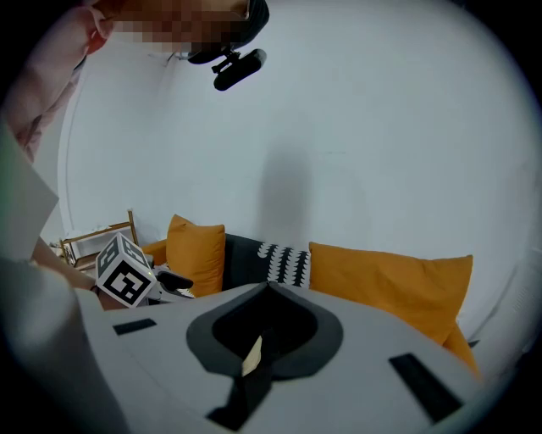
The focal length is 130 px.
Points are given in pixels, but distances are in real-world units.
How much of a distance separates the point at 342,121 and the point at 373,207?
0.292 metres

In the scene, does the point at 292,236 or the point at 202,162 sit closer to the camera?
the point at 292,236

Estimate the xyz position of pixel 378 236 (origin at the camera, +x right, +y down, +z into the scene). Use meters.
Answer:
(0.348, 0.065, 0.341)

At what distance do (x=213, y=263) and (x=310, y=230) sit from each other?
0.392 m

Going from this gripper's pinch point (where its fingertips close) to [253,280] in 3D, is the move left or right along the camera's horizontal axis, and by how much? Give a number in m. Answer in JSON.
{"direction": "left", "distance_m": 0.068}

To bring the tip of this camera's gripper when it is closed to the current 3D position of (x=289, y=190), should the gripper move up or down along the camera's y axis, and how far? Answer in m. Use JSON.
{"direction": "up", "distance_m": 0.146}

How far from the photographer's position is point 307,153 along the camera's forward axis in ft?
1.310

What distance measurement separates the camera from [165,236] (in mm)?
955

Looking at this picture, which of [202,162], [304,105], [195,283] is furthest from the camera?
[202,162]

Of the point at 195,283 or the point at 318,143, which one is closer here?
the point at 318,143

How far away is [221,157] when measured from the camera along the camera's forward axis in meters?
0.564

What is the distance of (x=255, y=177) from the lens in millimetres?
503

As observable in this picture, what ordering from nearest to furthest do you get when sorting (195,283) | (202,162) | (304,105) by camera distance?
(304,105), (195,283), (202,162)

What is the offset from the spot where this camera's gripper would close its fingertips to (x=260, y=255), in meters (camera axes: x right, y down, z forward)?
(-0.038, 0.105, 0.389)

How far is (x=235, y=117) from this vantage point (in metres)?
0.490

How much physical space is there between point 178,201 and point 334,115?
1016 millimetres

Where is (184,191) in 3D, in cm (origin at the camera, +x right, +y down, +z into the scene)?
(-57.9, -16.5, 74.4)

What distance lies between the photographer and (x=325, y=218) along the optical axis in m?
0.414

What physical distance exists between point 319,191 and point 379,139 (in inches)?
10.28

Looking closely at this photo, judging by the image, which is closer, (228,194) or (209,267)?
(209,267)

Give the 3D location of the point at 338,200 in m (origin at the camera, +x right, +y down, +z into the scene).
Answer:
(0.216, -0.051, 0.386)

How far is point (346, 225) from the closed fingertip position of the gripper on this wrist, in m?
0.379

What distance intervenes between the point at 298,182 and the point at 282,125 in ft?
0.734

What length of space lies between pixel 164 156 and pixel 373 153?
134.1 cm

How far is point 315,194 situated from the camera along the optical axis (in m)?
0.416

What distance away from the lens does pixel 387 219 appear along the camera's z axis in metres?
0.322

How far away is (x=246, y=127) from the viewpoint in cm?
47.8
